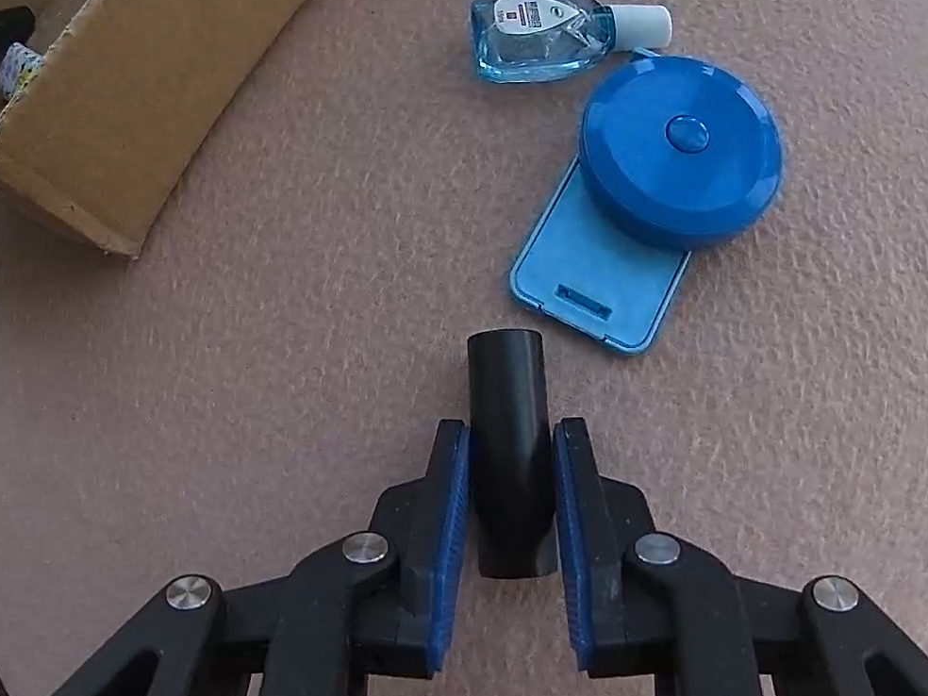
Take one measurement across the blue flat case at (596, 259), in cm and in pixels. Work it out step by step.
True size: about 3.7 cm
Edges: (535, 223), (669, 302)
Size in pixels = sqrt((669 - 535)^2 + (302 - 223)^2) = 156 px
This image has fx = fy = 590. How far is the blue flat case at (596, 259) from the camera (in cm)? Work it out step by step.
Depth = focal length * true size / size in pixels = 590 * 3.7 / 156 = 14.0 cm
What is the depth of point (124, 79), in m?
0.11
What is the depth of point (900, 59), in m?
0.15
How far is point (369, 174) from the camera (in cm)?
15.0
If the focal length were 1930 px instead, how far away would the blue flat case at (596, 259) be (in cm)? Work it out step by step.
Depth = focal length * true size / size in pixels = 1930 * 3.7 / 156 = 45.8 cm
